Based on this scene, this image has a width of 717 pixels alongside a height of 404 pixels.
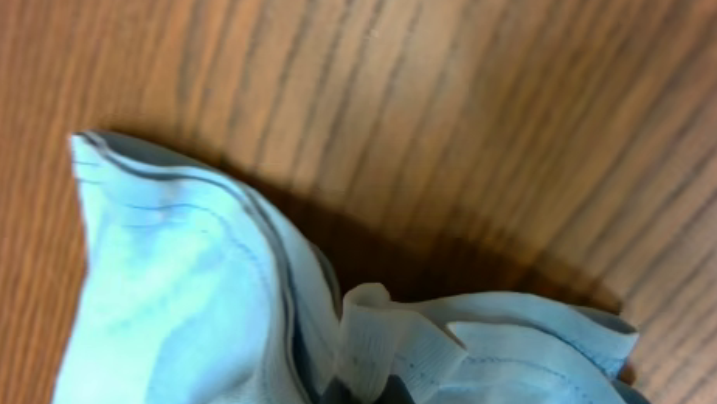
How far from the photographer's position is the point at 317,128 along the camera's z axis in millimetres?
149

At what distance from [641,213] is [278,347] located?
112mm

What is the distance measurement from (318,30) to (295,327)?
0.289 feet

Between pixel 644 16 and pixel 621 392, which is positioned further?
pixel 621 392

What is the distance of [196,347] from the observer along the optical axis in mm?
168

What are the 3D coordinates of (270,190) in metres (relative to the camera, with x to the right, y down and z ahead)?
(-0.027, -0.004, 0.157)

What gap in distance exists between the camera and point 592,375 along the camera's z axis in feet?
0.461

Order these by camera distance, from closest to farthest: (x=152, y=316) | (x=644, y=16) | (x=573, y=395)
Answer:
(x=644, y=16), (x=573, y=395), (x=152, y=316)

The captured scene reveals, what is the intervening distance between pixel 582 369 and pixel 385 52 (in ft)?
0.344

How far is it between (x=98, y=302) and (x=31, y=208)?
0.142 feet

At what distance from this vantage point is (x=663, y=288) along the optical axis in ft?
0.453

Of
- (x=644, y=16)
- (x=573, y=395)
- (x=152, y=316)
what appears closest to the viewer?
(x=644, y=16)

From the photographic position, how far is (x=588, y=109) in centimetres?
13.1

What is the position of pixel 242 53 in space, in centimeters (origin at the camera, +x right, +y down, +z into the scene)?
(-3.4, -4.3, 14.8)

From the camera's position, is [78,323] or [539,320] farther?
[78,323]

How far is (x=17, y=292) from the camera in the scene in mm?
193

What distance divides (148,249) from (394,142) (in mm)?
87

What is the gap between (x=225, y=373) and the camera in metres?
0.166

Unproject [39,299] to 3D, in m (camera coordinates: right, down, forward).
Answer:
(-0.122, 0.037, 0.191)

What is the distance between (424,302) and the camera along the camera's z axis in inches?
5.75

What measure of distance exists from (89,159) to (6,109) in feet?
0.133

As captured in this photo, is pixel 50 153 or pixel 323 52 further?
pixel 50 153

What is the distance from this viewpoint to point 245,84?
15.1 centimetres
